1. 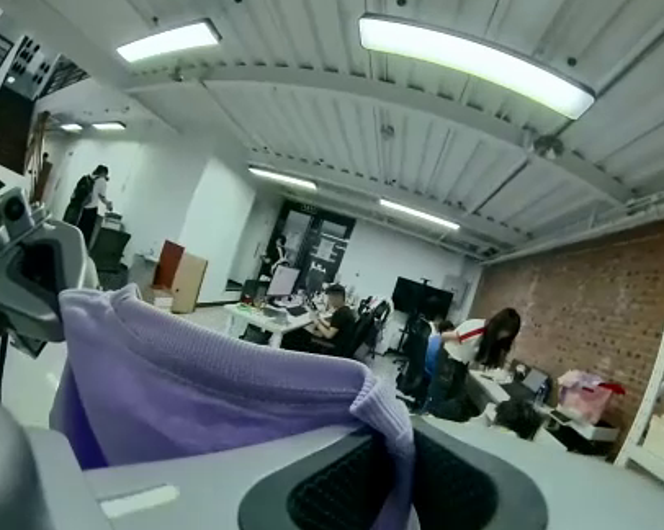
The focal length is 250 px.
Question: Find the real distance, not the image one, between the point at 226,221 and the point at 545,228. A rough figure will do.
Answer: The distance is about 5.1 meters.

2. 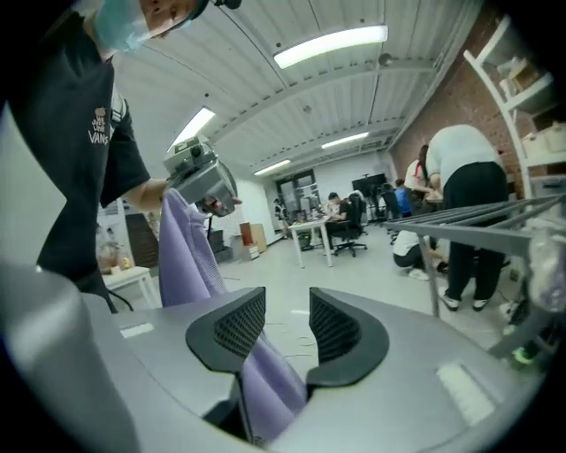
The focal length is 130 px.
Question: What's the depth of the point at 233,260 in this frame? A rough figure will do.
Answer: Looks like 3.7 meters.

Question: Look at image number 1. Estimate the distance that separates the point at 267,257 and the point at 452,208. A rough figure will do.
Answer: Approximately 3.8 meters.

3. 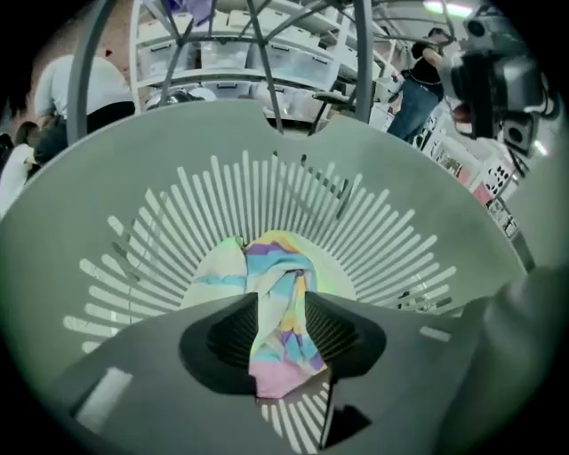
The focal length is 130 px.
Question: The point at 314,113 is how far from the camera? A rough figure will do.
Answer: Close to 1.2 meters.

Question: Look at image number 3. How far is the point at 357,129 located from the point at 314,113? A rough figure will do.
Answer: roughly 1.6 meters

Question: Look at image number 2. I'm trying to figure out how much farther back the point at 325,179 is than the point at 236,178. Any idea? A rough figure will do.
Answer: The point at 325,179 sits 0.7 meters further back.

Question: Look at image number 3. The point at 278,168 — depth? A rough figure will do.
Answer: It's roughly 0.2 meters from the lens.

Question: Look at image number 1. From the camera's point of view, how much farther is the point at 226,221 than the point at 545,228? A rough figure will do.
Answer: I'd say 1.9 meters.

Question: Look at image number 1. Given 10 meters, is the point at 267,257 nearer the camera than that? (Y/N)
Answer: Y

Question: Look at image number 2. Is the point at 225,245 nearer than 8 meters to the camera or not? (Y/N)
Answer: Y

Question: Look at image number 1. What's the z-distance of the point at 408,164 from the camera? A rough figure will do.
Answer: It's roughly 2.9 meters from the lens.

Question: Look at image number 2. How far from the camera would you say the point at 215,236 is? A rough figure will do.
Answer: 3.4 meters, roughly.

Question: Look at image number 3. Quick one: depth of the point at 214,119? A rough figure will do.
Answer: Maybe 0.1 meters.

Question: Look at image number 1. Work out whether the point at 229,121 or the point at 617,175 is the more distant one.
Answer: That would be the point at 229,121.

